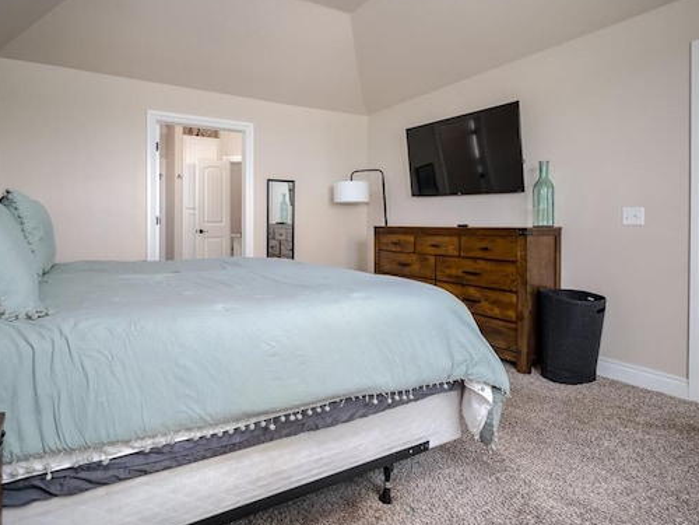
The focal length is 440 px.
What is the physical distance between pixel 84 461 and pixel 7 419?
0.20m

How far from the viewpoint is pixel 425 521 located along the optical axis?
1514 millimetres

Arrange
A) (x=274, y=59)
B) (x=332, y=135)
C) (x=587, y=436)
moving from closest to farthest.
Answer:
(x=587, y=436)
(x=274, y=59)
(x=332, y=135)

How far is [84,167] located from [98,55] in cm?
93

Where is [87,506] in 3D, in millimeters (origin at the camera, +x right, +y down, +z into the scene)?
(-653, 605, 1061)

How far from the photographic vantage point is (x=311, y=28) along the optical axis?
391 cm

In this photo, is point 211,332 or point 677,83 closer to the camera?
point 211,332

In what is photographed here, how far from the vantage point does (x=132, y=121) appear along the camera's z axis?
384cm

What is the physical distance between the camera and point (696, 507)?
5.37ft

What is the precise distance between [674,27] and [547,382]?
2.30 meters

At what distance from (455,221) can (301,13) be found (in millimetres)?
2313

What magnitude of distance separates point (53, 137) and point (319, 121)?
8.53ft

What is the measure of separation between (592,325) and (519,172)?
1.29 m

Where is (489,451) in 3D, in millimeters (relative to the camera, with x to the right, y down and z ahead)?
(628, 847, 1992)

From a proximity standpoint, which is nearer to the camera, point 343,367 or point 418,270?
point 343,367

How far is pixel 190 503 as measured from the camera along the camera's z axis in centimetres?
120

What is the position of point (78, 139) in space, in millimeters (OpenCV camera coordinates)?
(-2317, -1053, 3616)

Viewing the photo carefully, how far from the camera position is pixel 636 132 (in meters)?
2.88

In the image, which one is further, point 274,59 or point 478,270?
point 274,59

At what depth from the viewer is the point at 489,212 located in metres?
3.86

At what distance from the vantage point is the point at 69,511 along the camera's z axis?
3.42ft

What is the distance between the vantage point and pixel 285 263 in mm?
2592

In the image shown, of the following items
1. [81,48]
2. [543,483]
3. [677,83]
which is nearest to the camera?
[543,483]
